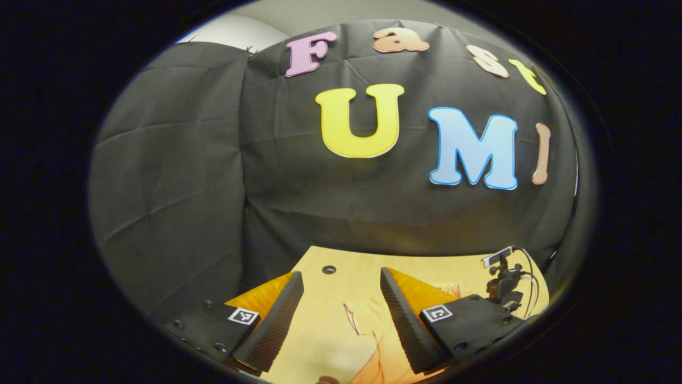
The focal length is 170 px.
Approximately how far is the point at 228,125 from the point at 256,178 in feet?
1.234

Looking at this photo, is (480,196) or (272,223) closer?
(480,196)

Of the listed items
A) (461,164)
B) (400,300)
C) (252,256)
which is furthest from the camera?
(252,256)

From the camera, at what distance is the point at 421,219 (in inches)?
22.91

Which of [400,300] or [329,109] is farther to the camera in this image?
[329,109]

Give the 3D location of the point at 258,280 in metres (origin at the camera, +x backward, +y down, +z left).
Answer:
(-0.879, 0.618, 0.541)

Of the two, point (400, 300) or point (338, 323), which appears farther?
point (338, 323)

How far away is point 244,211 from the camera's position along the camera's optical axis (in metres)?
0.839

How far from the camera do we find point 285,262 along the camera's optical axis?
32.74 inches

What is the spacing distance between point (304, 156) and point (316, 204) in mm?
234

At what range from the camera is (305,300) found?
0.474m

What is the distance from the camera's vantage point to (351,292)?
511 mm

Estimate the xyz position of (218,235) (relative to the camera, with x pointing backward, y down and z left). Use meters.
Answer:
(-0.674, 0.226, 0.624)

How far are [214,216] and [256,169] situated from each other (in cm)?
34.2

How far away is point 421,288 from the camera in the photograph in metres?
0.094

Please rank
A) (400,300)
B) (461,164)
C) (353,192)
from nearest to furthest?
(400,300) < (461,164) < (353,192)

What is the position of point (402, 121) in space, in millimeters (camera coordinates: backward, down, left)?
(-540, -309, -221)

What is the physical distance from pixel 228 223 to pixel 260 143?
1.602ft

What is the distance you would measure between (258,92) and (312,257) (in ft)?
3.272

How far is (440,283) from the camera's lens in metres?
0.468

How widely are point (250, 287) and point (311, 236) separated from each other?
2.063ft

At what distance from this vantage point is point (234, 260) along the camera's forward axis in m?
0.748

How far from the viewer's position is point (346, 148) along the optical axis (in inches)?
24.20
